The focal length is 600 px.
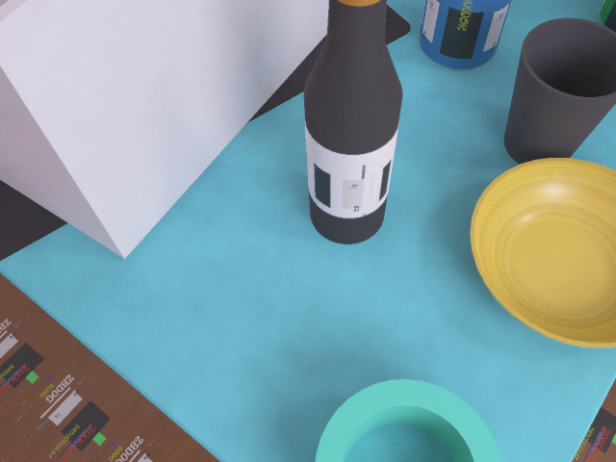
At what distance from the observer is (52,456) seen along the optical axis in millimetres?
1076

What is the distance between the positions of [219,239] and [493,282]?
0.209 meters

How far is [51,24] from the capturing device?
306 millimetres

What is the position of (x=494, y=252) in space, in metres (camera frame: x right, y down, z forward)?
(0.140, 0.016, 0.450)

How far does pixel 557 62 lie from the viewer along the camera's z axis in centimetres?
47.4

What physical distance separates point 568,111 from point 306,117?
7.51 inches

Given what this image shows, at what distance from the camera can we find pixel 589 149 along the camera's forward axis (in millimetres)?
508

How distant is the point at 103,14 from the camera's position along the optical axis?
1.087 ft

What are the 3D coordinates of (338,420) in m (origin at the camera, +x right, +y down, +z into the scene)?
(0.018, 0.112, 0.357)

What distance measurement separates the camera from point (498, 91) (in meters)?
0.543

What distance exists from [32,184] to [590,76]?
1.425 feet

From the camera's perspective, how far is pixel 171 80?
410 mm

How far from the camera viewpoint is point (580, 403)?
0.403 metres

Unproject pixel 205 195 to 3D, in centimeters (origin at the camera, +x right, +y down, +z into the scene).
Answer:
(-8.4, -2.9, 49.6)

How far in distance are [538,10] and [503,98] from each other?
12.6 centimetres

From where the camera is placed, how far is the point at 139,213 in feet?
1.489
